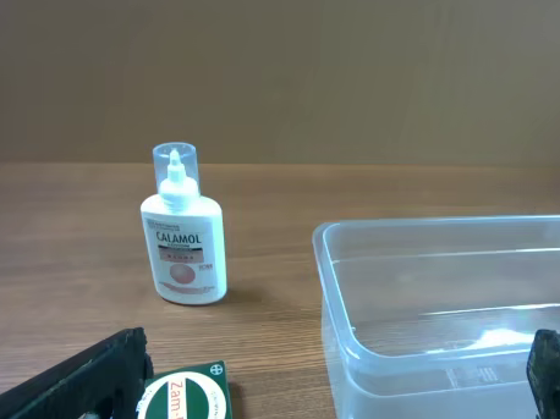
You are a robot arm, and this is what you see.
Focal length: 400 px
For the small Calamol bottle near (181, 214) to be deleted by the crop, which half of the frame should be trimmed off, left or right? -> Left
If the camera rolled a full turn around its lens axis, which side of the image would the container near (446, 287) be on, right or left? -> Right
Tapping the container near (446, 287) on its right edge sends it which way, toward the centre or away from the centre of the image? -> Toward the centre
